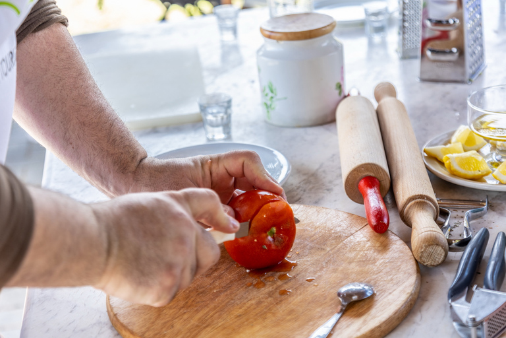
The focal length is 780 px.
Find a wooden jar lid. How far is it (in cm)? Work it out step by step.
Location: (298, 26)
Endpoints: (260, 30), (335, 23)
Size in pixels = sqrt((335 - 260)**2 + (30 - 23)**2) = 75 px
Actual size ~ 11.8 cm
Distance from the camera = focal length * actual size / size in pixels = 780 * 11.8 / 75 = 122.7 cm
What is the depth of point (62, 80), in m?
1.016
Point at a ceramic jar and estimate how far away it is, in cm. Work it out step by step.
Location: (300, 70)
Endpoints: (300, 14), (300, 125)
Size in pixels = 125 - 14 = 111 px
Actual size ~ 17.6 cm
Distance from the camera = focal length * actual size / size in pixels = 780 * 17.6 / 111 = 123.7 cm
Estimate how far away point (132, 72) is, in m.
1.500
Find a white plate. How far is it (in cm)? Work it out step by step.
Location: (264, 152)
Endpoints: (155, 156), (289, 163)
Size in pixels = sqrt((289 - 155)**2 + (163 - 156)**2) = 134 px
Actual size ~ 19.6 cm
Distance from the camera = focal length * actual size / size in pixels = 780 * 19.6 / 134 = 114.1 cm
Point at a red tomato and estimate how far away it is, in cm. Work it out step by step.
Location: (262, 230)
Endpoints: (257, 268), (266, 191)
Size in pixels = sqrt((266 - 257)**2 + (268 - 191)**2) = 78 px
Actual size ~ 9.0 cm
Distance from the camera = focal length * actual size / size in pixels = 780 * 9.0 / 78 = 90.0 cm
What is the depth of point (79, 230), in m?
0.721
